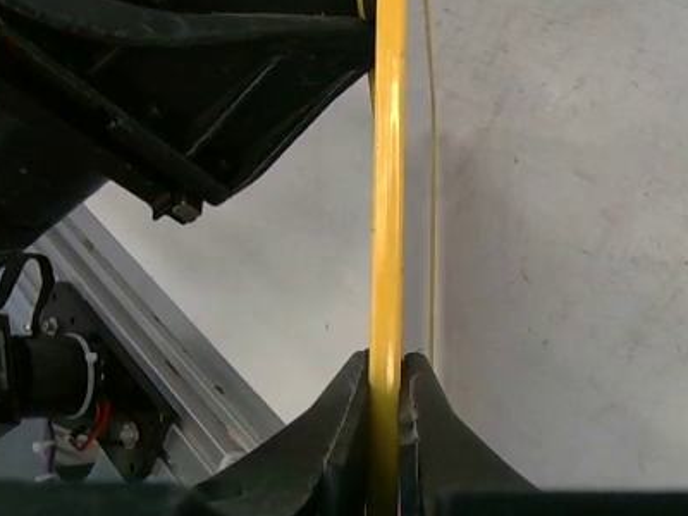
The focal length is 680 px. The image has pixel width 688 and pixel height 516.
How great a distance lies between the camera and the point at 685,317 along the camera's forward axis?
0.855ft

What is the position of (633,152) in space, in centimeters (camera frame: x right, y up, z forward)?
(12.6, 4.6, 28.4)

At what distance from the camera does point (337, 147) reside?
406mm

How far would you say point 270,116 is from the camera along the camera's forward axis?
0.249m

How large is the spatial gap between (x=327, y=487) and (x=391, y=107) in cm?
7.3

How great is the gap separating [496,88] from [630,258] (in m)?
0.112

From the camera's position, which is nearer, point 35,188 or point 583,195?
point 35,188

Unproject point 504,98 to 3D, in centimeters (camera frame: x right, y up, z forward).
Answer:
(8.0, 7.9, 33.2)

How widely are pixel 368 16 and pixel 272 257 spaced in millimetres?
222

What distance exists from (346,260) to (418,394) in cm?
27.5

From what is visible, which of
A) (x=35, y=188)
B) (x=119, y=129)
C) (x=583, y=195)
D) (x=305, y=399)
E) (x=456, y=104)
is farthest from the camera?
(x=305, y=399)

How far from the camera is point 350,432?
0.328ft

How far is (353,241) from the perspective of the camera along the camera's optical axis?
389mm

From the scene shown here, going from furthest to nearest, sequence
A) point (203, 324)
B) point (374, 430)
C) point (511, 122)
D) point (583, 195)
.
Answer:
1. point (203, 324)
2. point (511, 122)
3. point (583, 195)
4. point (374, 430)

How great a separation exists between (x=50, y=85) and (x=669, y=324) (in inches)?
9.60

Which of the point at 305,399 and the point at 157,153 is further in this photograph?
the point at 305,399

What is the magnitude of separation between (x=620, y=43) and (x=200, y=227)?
305 mm

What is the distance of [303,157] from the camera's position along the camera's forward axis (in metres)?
0.425

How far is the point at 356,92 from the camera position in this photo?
402 mm

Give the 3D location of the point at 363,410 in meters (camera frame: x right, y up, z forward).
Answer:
(0.003, -0.026, 0.115)

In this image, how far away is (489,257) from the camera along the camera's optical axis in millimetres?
327

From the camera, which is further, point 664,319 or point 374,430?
point 664,319

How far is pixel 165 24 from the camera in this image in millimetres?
222
